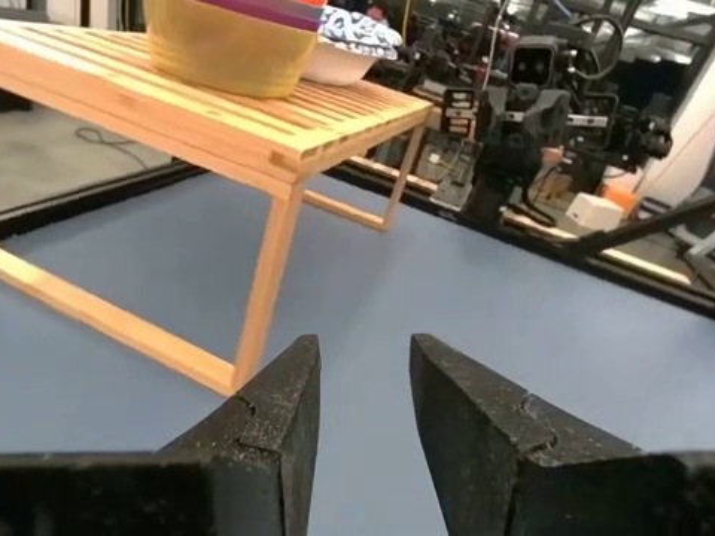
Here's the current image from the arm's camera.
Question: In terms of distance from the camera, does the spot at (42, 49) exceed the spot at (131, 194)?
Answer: no

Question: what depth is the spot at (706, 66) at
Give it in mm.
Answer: 2811 mm

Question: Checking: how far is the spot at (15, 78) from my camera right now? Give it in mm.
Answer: 259 mm

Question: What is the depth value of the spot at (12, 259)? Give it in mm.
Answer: 333 mm

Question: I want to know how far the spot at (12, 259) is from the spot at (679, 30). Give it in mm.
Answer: 3628 mm

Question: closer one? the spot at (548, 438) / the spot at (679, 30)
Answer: the spot at (548, 438)

